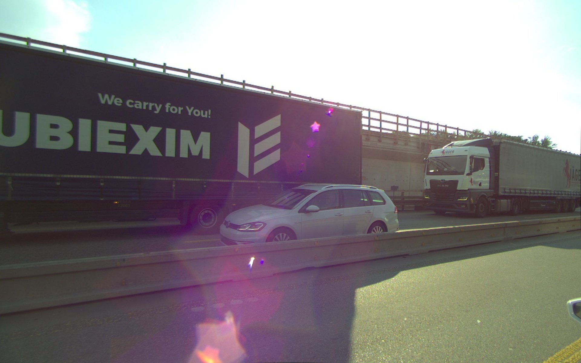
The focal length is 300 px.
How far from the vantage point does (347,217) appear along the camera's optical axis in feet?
21.9

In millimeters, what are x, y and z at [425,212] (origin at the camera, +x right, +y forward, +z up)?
(7002, 15750, -1469)

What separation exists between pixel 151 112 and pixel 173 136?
0.74 meters

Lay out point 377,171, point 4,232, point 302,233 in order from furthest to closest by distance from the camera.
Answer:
1. point 377,171
2. point 4,232
3. point 302,233

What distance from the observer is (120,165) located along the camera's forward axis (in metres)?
7.07

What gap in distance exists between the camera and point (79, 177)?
21.8 feet

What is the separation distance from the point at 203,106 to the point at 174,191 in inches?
90.5

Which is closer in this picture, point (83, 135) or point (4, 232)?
point (83, 135)

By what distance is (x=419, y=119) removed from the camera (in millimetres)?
22336

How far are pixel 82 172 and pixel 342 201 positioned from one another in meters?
5.93

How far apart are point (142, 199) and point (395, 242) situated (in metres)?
6.33

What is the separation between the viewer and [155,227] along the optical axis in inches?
350

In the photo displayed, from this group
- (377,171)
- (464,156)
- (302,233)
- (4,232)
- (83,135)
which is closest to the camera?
(302,233)

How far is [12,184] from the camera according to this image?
6.09 meters

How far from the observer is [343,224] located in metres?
6.61

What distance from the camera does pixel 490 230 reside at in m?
8.52

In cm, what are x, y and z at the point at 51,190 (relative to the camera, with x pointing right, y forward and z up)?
(-516, 638, -13)

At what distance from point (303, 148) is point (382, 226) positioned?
3.63 metres

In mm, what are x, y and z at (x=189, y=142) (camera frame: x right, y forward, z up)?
(-2722, 7828, 1052)

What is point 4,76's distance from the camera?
5994 millimetres

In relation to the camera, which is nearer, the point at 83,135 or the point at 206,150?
the point at 83,135

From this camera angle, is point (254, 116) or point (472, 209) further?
point (472, 209)

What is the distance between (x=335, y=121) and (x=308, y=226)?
5.19m
